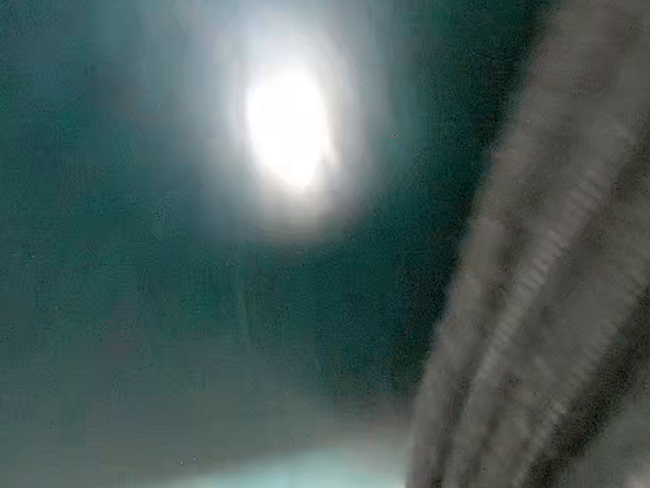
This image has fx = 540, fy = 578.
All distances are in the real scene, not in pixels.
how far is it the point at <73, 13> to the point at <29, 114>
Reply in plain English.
Measured point to point, the point at <73, 13> and the point at <29, 114> are 1.0 centimetres apart.
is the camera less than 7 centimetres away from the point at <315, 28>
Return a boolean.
True
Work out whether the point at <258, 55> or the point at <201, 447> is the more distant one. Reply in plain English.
Of the two, the point at <258, 55> and the point at <201, 447>, the farther is the point at <201, 447>.
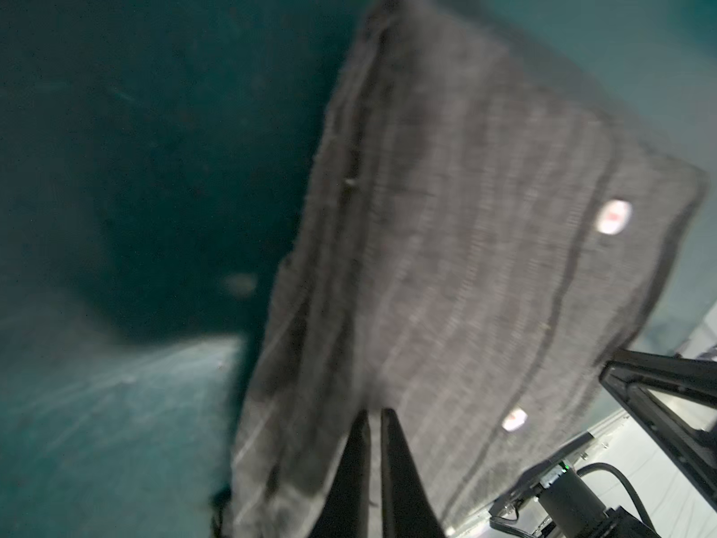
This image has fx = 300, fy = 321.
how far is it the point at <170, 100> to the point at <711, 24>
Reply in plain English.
Measured point to point, the point at <170, 100> and the point at <711, 24> are 19.8 centimetres apart.
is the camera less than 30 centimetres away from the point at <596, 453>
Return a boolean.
False
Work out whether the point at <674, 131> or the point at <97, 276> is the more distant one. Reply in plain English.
Of the two, the point at <674, 131> and the point at <97, 276>, the farther is the point at <674, 131>.
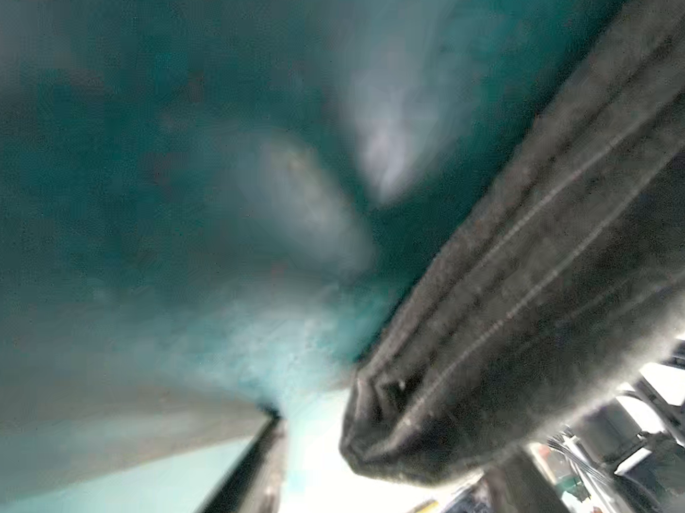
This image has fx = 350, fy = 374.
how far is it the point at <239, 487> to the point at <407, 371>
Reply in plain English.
Measured point to point, the point at <239, 487> and the point at <407, 371> are 4.1 centimetres apart.
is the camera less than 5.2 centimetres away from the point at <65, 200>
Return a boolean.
True
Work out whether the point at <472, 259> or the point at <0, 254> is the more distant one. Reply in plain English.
Of the two, the point at <472, 259> and the point at <0, 254>, the farther is the point at <472, 259>.
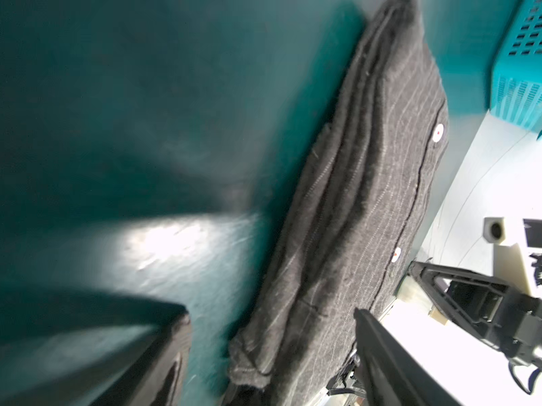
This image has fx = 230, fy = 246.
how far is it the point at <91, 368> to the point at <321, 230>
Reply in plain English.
Measured point to point, the point at <91, 368> and the point at <321, 230> are 9.3 centimetres apart.
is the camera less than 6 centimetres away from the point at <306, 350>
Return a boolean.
False
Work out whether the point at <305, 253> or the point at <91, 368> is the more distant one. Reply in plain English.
Of the two, the point at <305, 253> and the point at <91, 368>, the farther is the point at <305, 253>.
